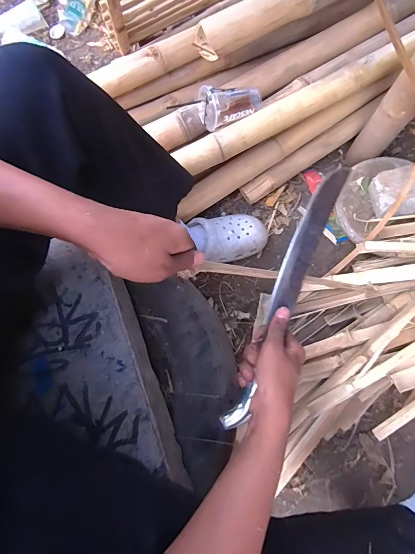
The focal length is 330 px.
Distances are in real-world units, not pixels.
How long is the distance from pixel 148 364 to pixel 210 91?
1.704 ft

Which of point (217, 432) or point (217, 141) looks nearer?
point (217, 432)

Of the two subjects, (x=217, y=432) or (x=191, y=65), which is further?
(x=191, y=65)

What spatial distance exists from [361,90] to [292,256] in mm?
515

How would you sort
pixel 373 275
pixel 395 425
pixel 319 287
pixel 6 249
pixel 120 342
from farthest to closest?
pixel 319 287
pixel 373 275
pixel 395 425
pixel 120 342
pixel 6 249

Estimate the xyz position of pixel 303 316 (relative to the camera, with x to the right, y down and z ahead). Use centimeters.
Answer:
(22.4, 8.4, 75.7)

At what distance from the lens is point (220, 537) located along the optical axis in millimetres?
356

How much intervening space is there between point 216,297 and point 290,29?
0.69 metres

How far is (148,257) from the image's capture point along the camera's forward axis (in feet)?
1.03

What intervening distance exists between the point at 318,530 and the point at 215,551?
24.6 cm

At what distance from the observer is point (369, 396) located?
680 mm

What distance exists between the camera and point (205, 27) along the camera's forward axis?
619mm

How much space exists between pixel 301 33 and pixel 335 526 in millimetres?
1011

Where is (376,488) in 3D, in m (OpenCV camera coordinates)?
(0.334, 0.407, 0.678)

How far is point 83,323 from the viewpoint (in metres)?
0.52

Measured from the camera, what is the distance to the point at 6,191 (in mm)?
285

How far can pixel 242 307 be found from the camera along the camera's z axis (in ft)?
2.57

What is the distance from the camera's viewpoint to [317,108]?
0.68 m

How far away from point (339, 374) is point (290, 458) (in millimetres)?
198

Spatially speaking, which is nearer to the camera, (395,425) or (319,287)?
(395,425)

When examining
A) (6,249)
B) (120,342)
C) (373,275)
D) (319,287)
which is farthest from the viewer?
(319,287)

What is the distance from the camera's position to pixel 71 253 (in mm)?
537

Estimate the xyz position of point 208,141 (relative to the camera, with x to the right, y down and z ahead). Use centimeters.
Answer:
(0.3, -29.1, 66.3)
